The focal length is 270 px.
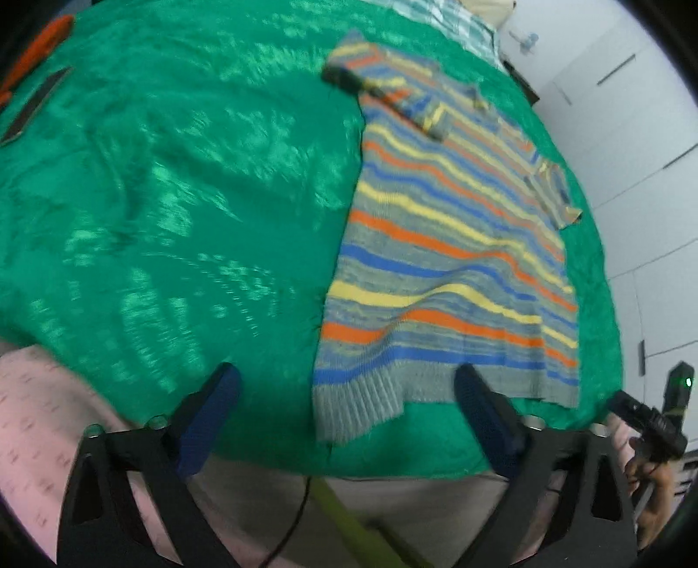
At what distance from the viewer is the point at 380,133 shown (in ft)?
0.691

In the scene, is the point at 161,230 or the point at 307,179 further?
the point at 307,179

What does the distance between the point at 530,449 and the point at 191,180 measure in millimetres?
208

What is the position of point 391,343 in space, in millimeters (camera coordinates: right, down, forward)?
(27, 31, 152)

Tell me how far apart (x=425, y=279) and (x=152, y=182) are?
0.196 metres

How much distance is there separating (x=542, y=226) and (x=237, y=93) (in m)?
0.391

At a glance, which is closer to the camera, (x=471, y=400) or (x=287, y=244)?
(x=471, y=400)

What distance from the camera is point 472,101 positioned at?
326 mm

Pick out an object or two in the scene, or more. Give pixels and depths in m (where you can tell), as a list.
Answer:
- dark phone (33, 107)
- pink dotted sheet (48, 393)
- green bedspread (175, 197): 0.134 m
- striped knit sweater (441, 245): 0.195 m
- cable (293, 528)

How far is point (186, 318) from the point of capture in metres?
0.118

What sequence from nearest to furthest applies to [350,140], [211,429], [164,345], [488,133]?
[211,429] < [164,345] < [350,140] < [488,133]

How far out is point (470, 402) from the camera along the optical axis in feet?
0.291

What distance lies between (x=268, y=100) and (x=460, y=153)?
207 millimetres

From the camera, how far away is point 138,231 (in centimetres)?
11.8

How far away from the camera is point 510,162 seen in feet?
1.013

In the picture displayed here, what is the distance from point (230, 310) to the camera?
0.130 meters

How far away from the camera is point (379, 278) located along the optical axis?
168 mm

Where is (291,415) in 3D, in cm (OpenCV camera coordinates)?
(-2.8, 6.5, 12.7)
